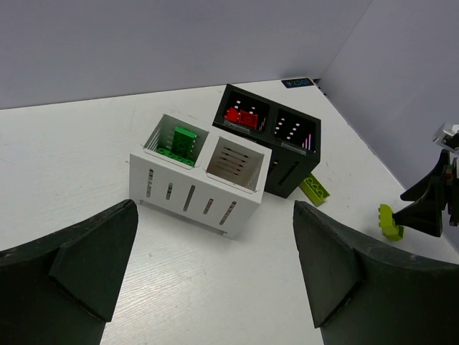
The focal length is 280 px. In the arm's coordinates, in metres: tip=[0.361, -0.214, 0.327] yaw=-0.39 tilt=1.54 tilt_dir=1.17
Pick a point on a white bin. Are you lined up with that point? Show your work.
White bin: pixel (188, 195)
Going straight down, the gripper lands at: (156, 319)
Gap right in the image ≈ 0.016 m
Gap up in the image ≈ 0.150 m
Image right, in the arm's axes = (cos(yaw), sin(yaw)) = (cos(-0.39), sin(-0.39)) = (0.925, -0.380)
Image up, in the arm's axes = (-sin(yaw), cos(yaw)) = (0.380, 0.925)
Move = gap right × image right + gap up × image up = 0.016 × (0.925, -0.380) + 0.150 × (0.380, 0.925) = (0.072, 0.133) m
Goal = tip + move = (0.361, -0.214) + (0.072, 0.133) = (0.433, -0.081) m
Length of the move = √(0.072² + 0.133²) = 0.151 m
Lined up (within 0.02 m)? 0.151 ≥ 0.02, so no
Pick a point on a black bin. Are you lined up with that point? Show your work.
Black bin: pixel (287, 172)
Going straight down, the gripper lands at: (156, 319)
Gap right in the image ≈ 0.189 m
Gap up in the image ≈ 0.234 m
Image right, in the arm's axes = (cos(yaw), sin(yaw)) = (cos(-0.39), sin(-0.39)) = (0.925, -0.380)
Image up, in the arm's axes = (-sin(yaw), cos(yaw)) = (0.380, 0.925)
Move = gap right × image right + gap up × image up = 0.189 × (0.925, -0.380) + 0.234 × (0.380, 0.925) = (0.264, 0.145) m
Goal = tip + move = (0.361, -0.214) + (0.264, 0.145) = (0.625, -0.069) m
Length of the move = √(0.264² + 0.145²) = 0.301 m
Lined up (within 0.02 m)? 0.301 ≥ 0.02, so no
